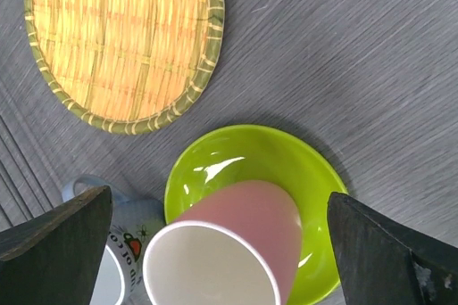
- Checking alignment with the lime-green plate near (237, 159): does the arm go left or right?
- right
- Distance, please: fingertips to the pink mug near (218, 277). I need it in millimeters.
- 105 mm
- Distance from the jaw tips to the lime-green plate near (237, 159) along the approach axis (millimeters)?
- 101 mm
